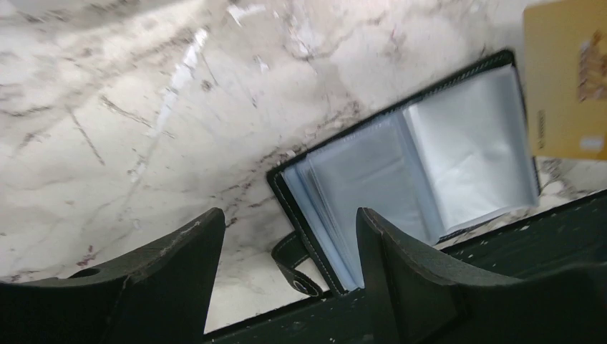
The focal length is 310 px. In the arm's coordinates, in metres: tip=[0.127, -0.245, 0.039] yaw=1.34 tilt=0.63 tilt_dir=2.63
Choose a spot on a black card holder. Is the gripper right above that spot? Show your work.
Black card holder: pixel (298, 247)
Going straight down, the gripper lands at: (282, 192)
Error right in the image ≈ 0.009 m
Error up in the image ≈ -0.037 m
Image right, in the arm's axes = (cos(yaw), sin(yaw)) = (cos(1.34), sin(1.34)) = (0.229, 0.973)
Image up, in the arm's axes = (-sin(yaw), cos(yaw)) = (-0.973, 0.229)
Move = error right × image right + error up × image up = 0.009 × (0.229, 0.973) + (-0.037) × (-0.973, 0.229) = (0.038, 0.000) m
Target = tip + move = (0.127, -0.245) + (0.038, 0.000) = (0.165, -0.245) m
Distance to move = √(0.038² + 0.000²) = 0.038 m
Lined up (within 0.02 m)? 0.038 ≥ 0.02, so no
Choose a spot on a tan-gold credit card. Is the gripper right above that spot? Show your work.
Tan-gold credit card: pixel (565, 24)
Going straight down, the gripper lands at: (282, 192)
Error right in the image ≈ 0.124 m
Error up in the image ≈ 0.087 m
Image right, in the arm's axes = (cos(yaw), sin(yaw)) = (cos(1.34), sin(1.34)) = (0.229, 0.973)
Image up, in the arm's axes = (-sin(yaw), cos(yaw)) = (-0.973, 0.229)
Move = error right × image right + error up × image up = 0.124 × (0.229, 0.973) + 0.087 × (-0.973, 0.229) = (-0.056, 0.141) m
Target = tip + move = (0.127, -0.245) + (-0.056, 0.141) = (0.071, -0.104) m
Distance to move = √((-0.056)² + 0.141²) = 0.152 m
Lined up (within 0.02 m)? 0.152 ≥ 0.02, so no
